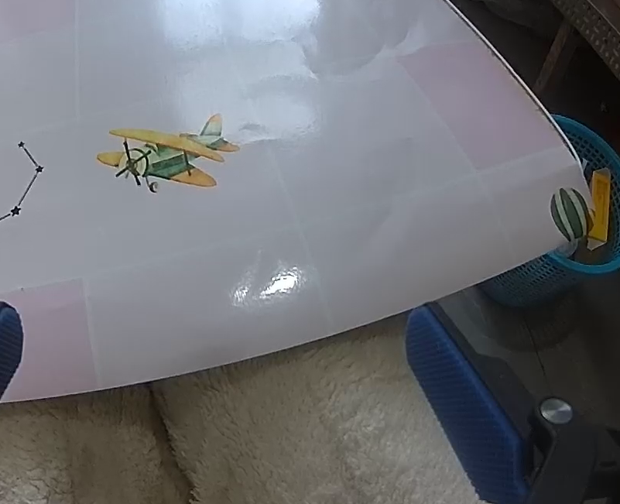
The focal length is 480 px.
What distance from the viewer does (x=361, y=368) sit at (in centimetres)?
20.1

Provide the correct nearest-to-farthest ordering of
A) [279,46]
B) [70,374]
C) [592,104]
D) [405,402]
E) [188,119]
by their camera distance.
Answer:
[70,374], [405,402], [188,119], [279,46], [592,104]

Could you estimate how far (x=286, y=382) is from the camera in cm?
19.7

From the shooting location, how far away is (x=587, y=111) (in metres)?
0.892

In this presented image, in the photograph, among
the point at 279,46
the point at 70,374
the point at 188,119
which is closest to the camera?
the point at 70,374

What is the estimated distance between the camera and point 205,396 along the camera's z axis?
0.203 meters

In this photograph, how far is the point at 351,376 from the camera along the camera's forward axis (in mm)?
199

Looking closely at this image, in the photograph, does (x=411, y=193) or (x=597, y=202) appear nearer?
(x=411, y=193)

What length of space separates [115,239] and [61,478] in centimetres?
11.3

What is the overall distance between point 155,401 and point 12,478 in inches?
3.24

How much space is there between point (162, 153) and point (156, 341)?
96mm

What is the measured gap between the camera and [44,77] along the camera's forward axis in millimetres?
243

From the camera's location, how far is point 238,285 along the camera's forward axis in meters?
0.196

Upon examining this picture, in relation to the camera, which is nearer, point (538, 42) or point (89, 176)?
point (89, 176)

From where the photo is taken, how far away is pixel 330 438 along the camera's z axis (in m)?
0.193

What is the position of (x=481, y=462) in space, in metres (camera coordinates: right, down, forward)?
(0.034, 0.040, 0.079)

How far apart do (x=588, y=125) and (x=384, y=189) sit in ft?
2.983

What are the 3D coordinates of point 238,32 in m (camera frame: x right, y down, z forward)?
(-0.042, -0.136, 0.272)

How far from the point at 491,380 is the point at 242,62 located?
231 millimetres

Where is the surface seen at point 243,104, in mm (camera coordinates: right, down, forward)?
(-34, -78, 243)

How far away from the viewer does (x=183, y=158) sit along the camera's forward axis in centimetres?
22.3

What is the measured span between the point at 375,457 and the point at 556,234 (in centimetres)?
13.9
